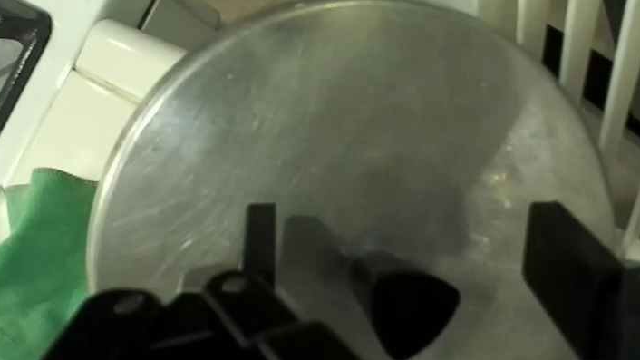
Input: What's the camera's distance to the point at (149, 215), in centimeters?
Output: About 17.1 centimeters.
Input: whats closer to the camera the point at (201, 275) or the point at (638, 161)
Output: The point at (201, 275).
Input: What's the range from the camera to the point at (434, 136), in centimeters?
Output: About 18.6 centimeters.
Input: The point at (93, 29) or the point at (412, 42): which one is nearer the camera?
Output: The point at (412, 42).
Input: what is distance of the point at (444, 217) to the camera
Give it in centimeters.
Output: About 18.9 centimeters.
